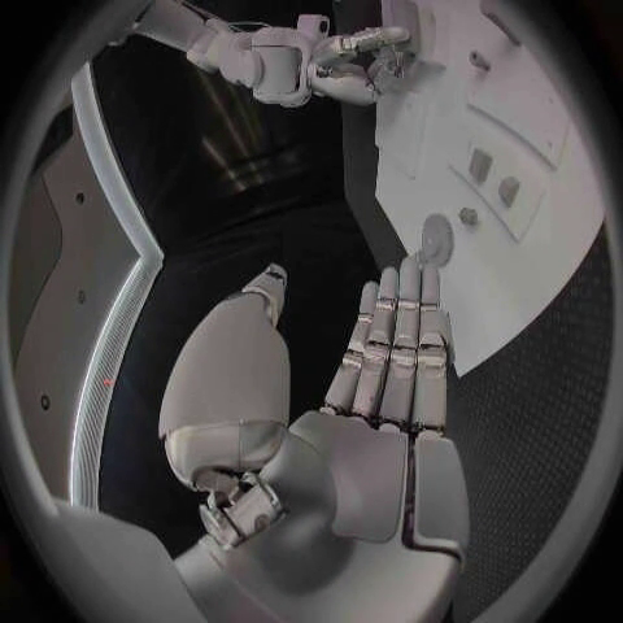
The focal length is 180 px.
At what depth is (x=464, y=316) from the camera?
0.589 feet

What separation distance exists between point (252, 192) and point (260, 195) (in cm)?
6.3

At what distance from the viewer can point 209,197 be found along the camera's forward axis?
114.9 centimetres

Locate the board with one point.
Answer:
(545, 234)

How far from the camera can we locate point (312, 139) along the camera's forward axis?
95.2 centimetres

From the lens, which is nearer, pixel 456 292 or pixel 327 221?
pixel 456 292

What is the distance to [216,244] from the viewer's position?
1.34 m

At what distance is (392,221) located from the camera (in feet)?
1.13

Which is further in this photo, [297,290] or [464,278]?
[297,290]

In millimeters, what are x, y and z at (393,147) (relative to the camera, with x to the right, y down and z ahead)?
(158, -256, 264)

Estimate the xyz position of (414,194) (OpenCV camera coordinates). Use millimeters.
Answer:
(174, -161, 246)

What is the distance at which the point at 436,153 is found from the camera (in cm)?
17.0

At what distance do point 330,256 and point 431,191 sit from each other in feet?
3.00

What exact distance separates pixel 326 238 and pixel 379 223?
2.650ft

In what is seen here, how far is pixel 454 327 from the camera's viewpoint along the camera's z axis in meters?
0.20

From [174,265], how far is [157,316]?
0.45 m

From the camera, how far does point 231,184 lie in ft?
3.68

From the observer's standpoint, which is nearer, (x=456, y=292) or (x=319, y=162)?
(x=456, y=292)
